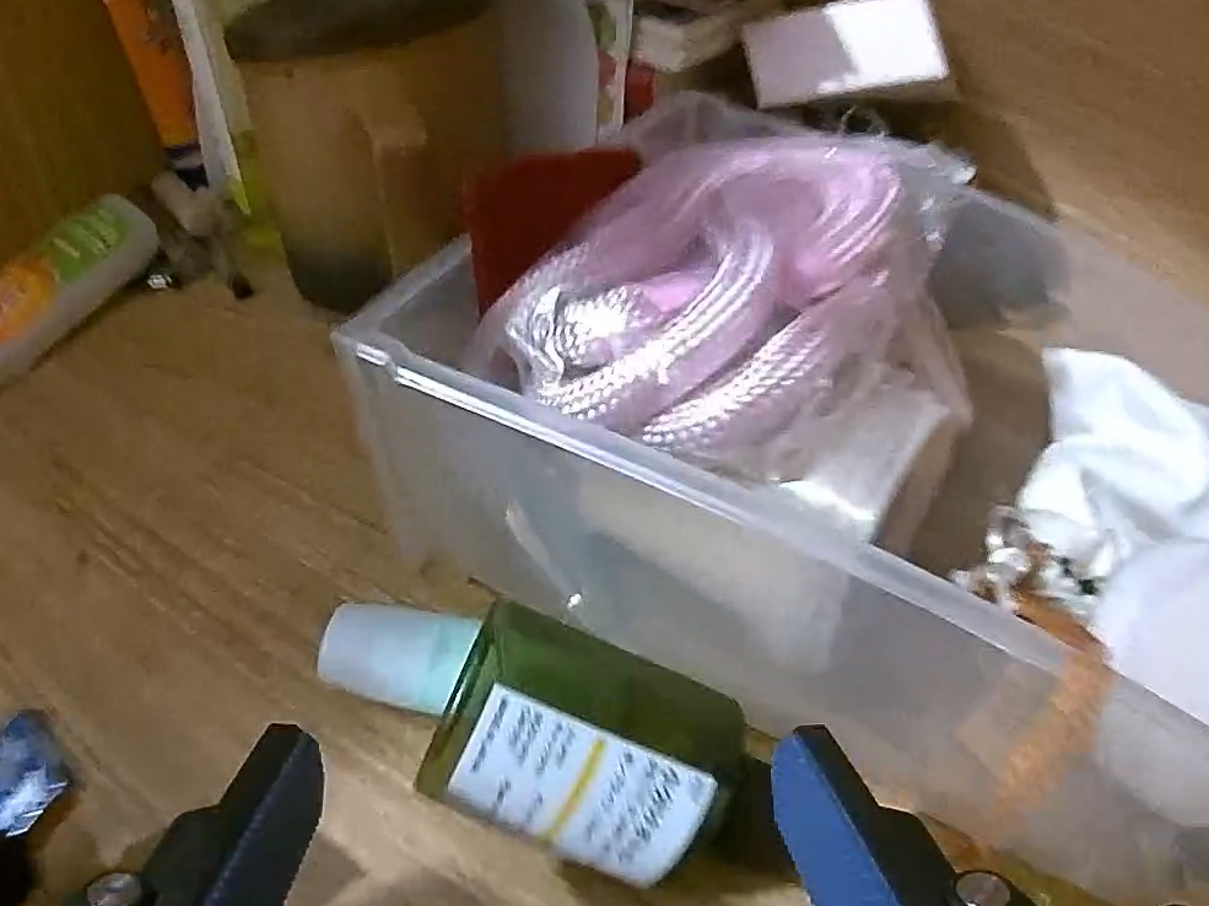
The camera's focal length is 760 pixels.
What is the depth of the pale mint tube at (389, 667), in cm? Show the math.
True size ≈ 2.3 cm
Opposite edges: (378, 703), (409, 607)
Size in the image = sqrt((409 - 378)^2 + (703 - 607)^2) = 101 px
Depth = focal length * true size / size in the image = 760 * 2.3 / 101 = 17.3 cm
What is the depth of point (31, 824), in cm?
10.8
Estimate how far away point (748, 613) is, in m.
0.14
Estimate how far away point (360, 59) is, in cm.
18.0
